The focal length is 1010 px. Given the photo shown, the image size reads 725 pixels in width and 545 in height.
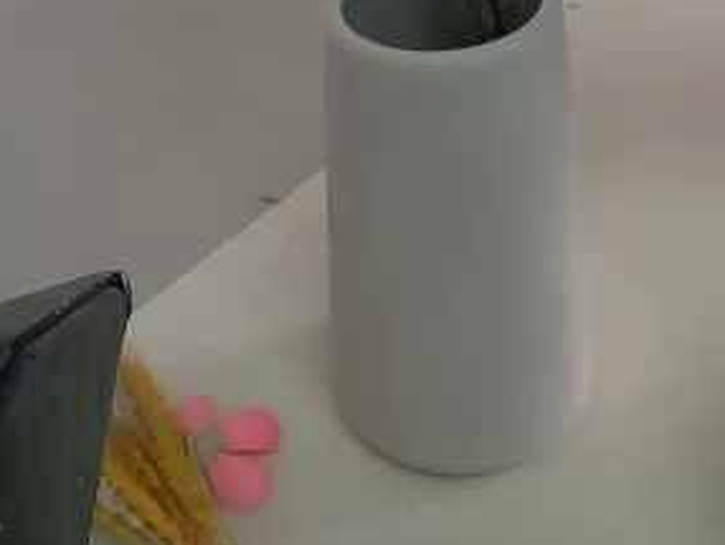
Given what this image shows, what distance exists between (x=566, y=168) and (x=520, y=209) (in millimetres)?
19

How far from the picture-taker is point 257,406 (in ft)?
1.053

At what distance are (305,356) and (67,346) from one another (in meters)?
0.255

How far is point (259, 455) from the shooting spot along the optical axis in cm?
30.9

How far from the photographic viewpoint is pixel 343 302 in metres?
0.273

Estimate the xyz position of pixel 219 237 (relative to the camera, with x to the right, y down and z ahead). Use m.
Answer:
(-0.056, -0.014, 0.391)

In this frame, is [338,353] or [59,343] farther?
[338,353]

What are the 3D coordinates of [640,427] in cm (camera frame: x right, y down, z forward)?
(8.4, 4.7, 30.3)

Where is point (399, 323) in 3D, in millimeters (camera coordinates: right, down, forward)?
(10, 13, 263)

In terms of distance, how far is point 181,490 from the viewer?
28.1 cm

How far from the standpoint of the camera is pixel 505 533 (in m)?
0.283

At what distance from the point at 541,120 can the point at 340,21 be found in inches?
2.07

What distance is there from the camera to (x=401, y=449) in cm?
29.4

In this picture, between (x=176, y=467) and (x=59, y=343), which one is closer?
(x=59, y=343)

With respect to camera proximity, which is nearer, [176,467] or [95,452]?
[95,452]

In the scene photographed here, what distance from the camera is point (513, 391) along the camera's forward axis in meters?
0.279

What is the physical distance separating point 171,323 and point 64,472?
27.6 cm

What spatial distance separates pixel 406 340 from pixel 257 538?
7.6 cm

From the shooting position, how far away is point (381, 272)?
0.255 m

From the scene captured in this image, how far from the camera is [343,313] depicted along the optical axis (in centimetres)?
27.5

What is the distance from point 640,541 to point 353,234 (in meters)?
0.117
